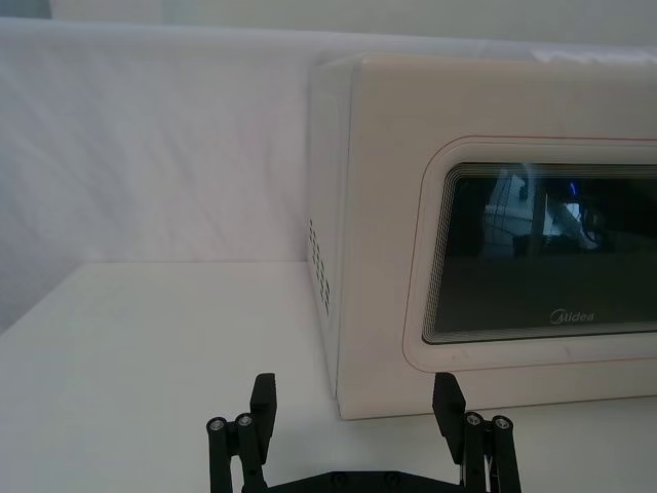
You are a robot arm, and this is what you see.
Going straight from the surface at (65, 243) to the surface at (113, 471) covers 37.8 cm.
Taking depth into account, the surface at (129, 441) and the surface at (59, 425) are 5.8 cm apart.
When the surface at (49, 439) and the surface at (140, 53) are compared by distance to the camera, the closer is the surface at (49, 439).
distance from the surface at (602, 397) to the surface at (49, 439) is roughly 43.3 cm
